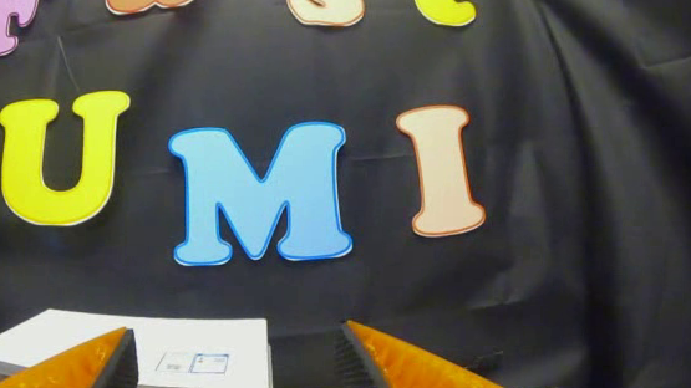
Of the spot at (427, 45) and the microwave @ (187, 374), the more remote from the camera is the spot at (427, 45).
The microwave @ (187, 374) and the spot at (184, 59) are 63.5 cm apart.
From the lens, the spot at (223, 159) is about 68.5 cm away.
